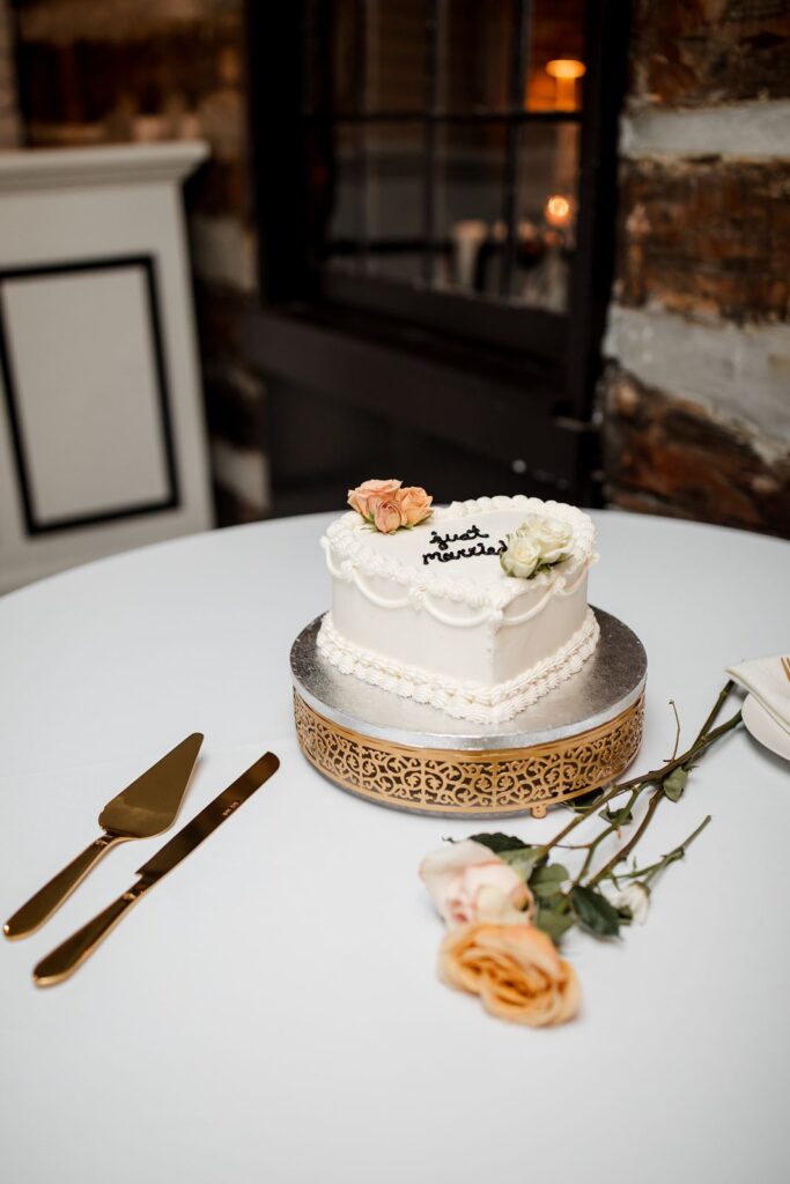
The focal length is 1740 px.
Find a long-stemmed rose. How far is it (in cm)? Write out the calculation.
Pixel: (555, 893)
Opposite edges: (451, 985), (738, 718)
Size in the image = sqrt((738 - 451)^2 + (985 - 718)^2) = 392 px
True size ≈ 29.0 cm
Distance from the camera = focal length * true size / size in the image = 1740 * 29.0 / 392 = 128.7 cm
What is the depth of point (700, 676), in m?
1.70
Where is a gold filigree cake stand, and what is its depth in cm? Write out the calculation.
Pixel: (470, 750)
Opposite edges: (298, 740), (640, 730)
Size in the image = sqrt((640 - 298)^2 + (740 - 730)^2) = 342 px
True size ≈ 28.7 cm
Distance from the camera = focal length * true size / size in the image = 1740 * 28.7 / 342 = 146.0 cm
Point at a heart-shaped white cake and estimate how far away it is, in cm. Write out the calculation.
Pixel: (459, 600)
Opposite edges: (332, 598), (590, 609)
Size in the image = sqrt((590 - 332)^2 + (609 - 598)^2) = 258 px
True size ≈ 22.4 cm
Distance from the camera = focal length * true size / size in the image = 1740 * 22.4 / 258 = 151.1 cm
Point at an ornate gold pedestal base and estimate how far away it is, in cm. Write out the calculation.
Pixel: (470, 768)
Opposite edges: (305, 755), (626, 768)
Size in the image = sqrt((626 - 305)^2 + (768 - 755)^2) = 321 px
True size ≈ 26.8 cm
Distance from the camera = focal length * true size / size in the image = 1740 * 26.8 / 321 = 145.3 cm
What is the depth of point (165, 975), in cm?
128.6
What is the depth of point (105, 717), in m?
1.64
